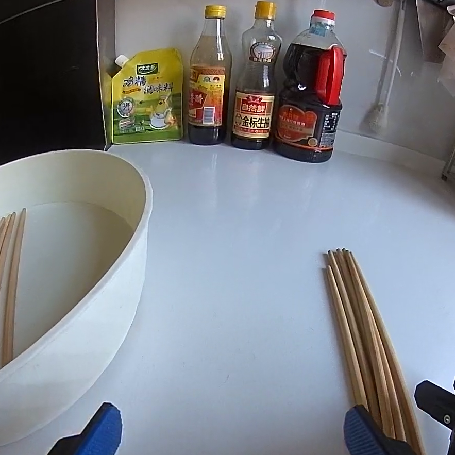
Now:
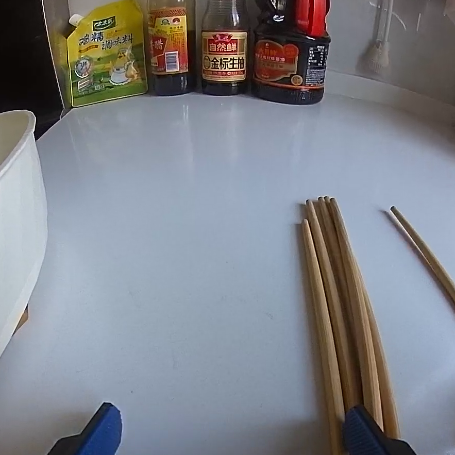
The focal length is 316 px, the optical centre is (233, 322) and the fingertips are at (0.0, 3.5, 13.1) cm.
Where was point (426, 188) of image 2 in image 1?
[414, 238]
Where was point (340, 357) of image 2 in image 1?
[363, 374]
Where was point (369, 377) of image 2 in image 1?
[381, 381]
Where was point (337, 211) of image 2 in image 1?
[351, 261]
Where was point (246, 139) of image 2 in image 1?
[268, 191]
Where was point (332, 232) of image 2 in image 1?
[347, 276]
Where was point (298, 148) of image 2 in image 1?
[309, 200]
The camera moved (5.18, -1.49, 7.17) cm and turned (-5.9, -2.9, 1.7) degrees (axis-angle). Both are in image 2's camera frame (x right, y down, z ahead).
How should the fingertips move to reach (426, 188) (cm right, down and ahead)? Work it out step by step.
Same point in image 1: (414, 238)
Lens distortion: too large to triangulate
Estimated depth ≈ 23.5 cm
Right of the camera ≈ 18.0 cm
Down from the camera ≈ -12.5 cm
Offset = (right, down, depth) - fingertips = (18.0, -12.5, 23.5) - (0.0, 3.5, 13.1) = (18.0, -16.0, 10.4) cm
Between the fingers? no
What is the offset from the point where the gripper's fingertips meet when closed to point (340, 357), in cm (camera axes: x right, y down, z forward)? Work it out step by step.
Same point in image 1: (363, 374)
Lens distortion: too large to triangulate
Estimated depth ≈ 13.9 cm
Right of the camera ≈ 4.9 cm
Down from the camera ≈ 1.6 cm
Offset = (right, down, depth) - fingertips = (4.9, 1.6, 13.9) - (0.0, 3.5, 13.1) = (4.9, -1.9, 0.8) cm
Between the fingers? maybe
